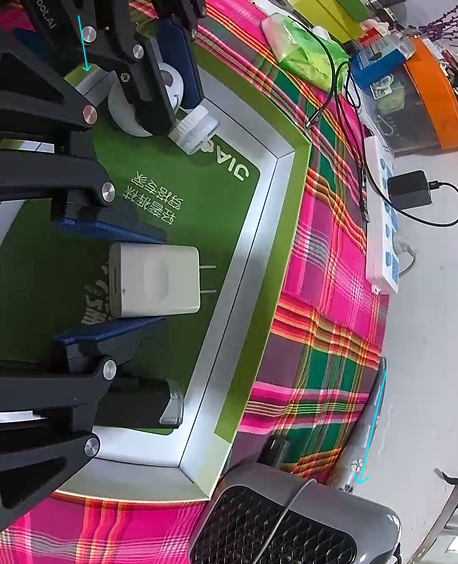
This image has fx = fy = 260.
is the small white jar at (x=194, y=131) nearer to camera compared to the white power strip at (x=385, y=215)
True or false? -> true
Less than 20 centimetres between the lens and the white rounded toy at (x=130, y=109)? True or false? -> true
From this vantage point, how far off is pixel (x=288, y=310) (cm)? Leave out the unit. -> 19.0
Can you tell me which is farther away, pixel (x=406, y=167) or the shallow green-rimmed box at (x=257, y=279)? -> pixel (x=406, y=167)
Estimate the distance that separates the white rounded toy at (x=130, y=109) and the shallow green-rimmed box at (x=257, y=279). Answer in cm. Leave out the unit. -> 11.8
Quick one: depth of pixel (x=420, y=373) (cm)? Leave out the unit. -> 35.7
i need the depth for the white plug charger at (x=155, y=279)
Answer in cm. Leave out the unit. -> 11.0
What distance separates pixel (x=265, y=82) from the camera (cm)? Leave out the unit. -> 20.2
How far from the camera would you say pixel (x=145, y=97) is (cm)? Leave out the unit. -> 9.2
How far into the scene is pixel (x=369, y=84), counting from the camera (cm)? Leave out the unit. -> 40.6
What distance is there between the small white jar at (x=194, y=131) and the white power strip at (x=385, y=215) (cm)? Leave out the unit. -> 29.2
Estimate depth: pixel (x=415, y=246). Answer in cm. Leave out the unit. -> 43.8
